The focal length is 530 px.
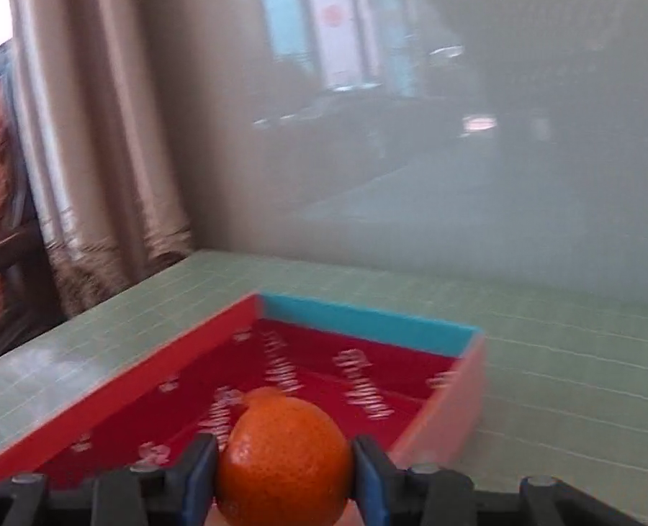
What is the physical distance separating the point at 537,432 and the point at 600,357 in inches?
3.71

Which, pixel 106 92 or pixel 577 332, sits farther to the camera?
pixel 106 92

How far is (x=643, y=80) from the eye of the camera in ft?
1.182

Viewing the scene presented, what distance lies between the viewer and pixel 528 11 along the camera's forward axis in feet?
1.312

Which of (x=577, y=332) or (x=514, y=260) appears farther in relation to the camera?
(x=514, y=260)

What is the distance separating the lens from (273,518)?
101mm

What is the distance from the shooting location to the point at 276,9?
55.0 centimetres

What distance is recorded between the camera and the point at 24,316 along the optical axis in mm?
773

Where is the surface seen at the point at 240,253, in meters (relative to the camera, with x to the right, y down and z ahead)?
(-0.102, -0.012, 0.649)

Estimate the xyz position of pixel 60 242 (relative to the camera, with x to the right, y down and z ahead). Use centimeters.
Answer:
(-36.0, -3.5, 67.6)

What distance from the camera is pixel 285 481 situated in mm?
102

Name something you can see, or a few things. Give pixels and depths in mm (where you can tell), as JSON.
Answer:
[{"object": "counter", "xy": [622, 349], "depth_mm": 337}, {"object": "red tray", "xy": [125, 399], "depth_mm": 284}, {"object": "orange", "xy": [284, 468]}]

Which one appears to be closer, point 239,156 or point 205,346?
point 205,346

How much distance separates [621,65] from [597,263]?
17.4 cm

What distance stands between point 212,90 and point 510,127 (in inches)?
14.86

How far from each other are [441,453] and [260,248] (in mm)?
474

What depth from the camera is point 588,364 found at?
32.9cm

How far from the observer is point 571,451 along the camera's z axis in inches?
10.11
